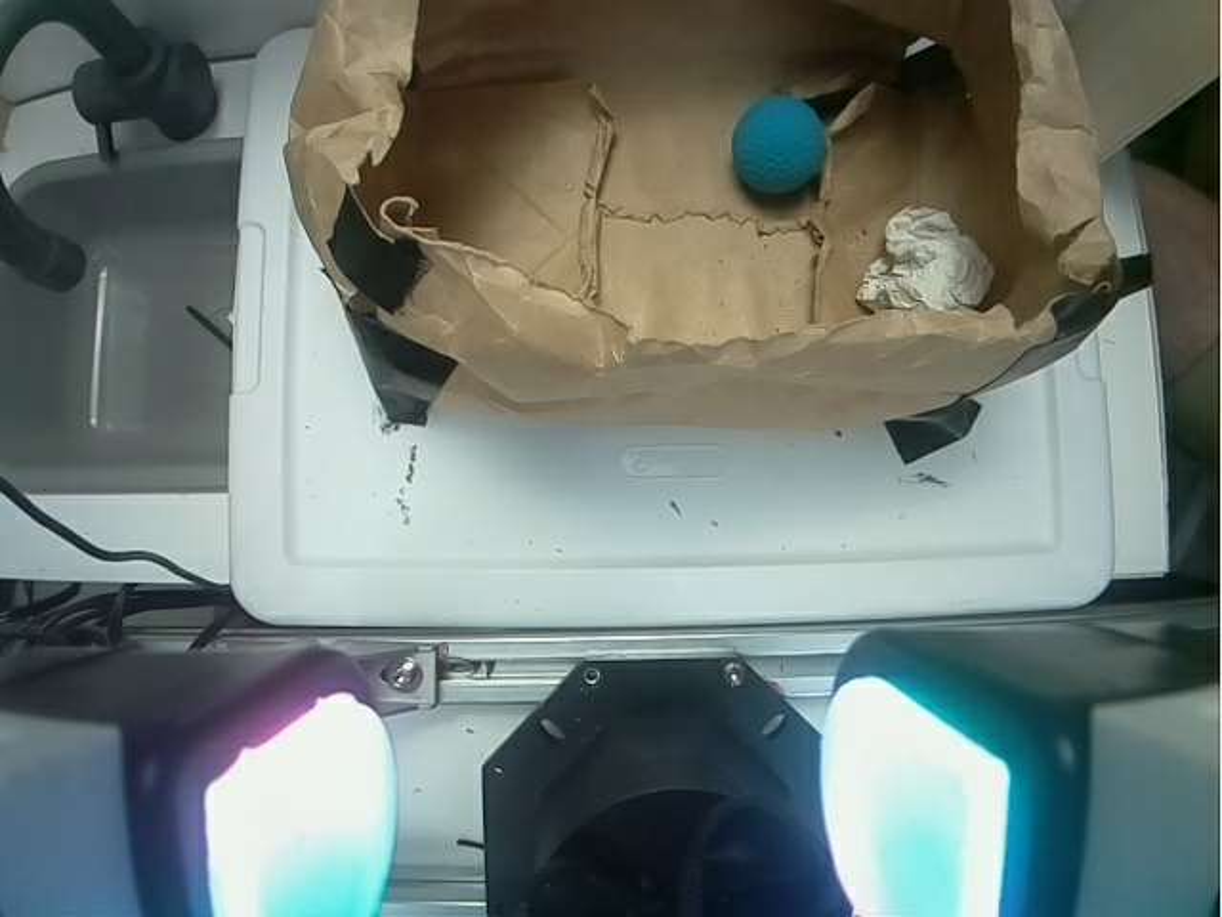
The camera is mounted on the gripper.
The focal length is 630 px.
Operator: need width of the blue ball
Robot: 39 millimeters.
